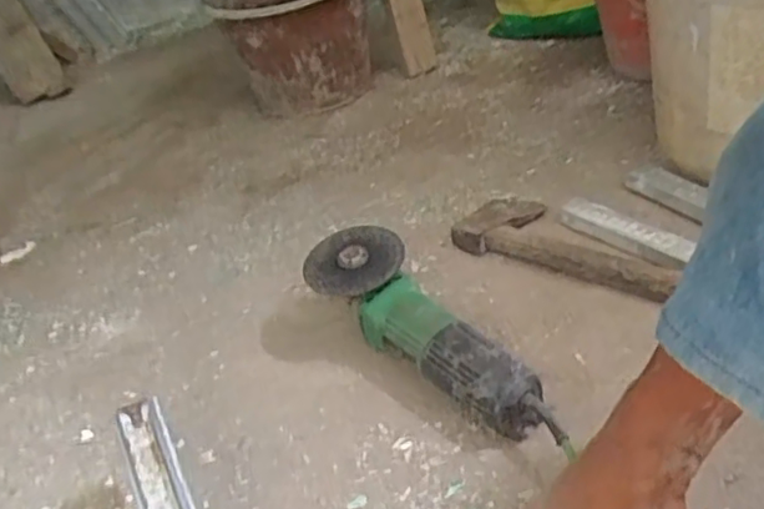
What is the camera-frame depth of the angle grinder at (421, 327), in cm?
67.7
